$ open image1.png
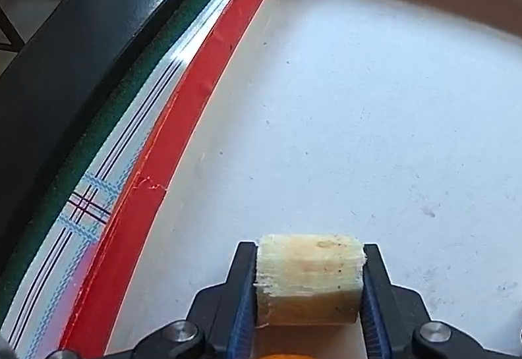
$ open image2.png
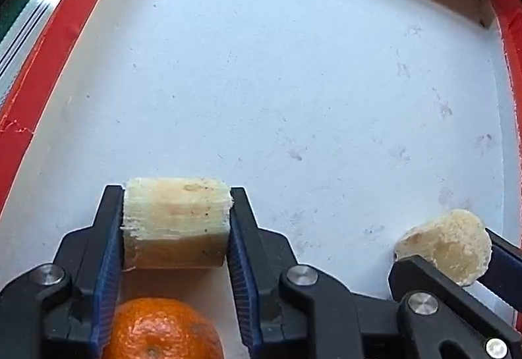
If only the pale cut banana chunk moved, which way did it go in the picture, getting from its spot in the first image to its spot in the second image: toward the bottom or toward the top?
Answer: Toward the top
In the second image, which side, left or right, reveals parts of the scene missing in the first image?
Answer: Right
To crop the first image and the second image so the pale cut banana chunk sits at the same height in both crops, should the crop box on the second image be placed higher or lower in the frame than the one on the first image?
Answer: Higher
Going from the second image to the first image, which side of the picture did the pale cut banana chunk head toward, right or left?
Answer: Right
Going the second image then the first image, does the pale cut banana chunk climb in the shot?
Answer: No
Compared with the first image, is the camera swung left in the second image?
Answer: No
